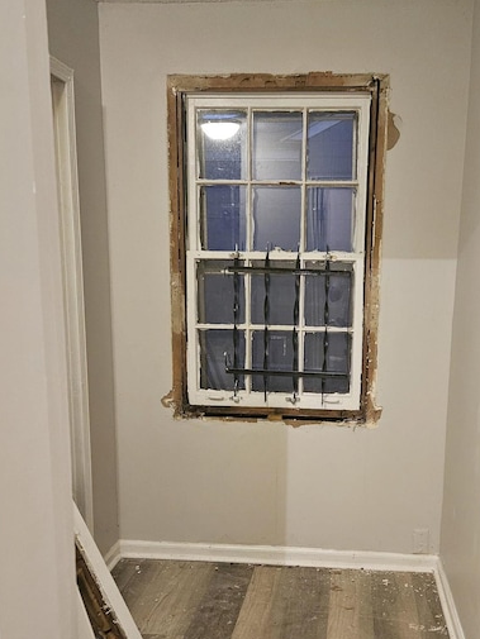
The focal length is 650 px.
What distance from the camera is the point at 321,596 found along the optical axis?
9.37ft

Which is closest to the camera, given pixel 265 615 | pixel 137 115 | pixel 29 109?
pixel 29 109

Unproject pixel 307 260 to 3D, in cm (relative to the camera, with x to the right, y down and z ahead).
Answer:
(33, -28, 314)

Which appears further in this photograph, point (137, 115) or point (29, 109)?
point (137, 115)

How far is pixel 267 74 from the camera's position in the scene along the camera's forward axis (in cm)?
309

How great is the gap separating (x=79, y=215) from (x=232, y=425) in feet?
3.94

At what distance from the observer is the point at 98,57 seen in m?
3.20

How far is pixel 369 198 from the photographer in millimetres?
3047

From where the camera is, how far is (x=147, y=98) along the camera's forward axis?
3.19 m

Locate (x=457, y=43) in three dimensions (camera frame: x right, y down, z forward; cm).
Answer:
(96, -119, 294)

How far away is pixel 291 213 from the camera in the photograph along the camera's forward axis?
3165 mm

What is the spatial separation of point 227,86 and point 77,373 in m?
1.47

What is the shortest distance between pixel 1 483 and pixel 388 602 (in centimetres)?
263

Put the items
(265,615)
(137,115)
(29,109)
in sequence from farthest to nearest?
1. (137,115)
2. (265,615)
3. (29,109)

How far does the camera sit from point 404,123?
2992mm

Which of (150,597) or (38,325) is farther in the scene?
(150,597)

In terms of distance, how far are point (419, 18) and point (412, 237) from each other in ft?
3.03

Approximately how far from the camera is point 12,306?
24.4 inches

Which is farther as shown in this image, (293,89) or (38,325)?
(293,89)

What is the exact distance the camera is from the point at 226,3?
3112 millimetres

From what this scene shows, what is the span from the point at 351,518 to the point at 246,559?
1.95 ft

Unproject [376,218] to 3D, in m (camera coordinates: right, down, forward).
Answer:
(0.63, -0.46, 3.03)

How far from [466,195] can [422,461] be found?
125 centimetres
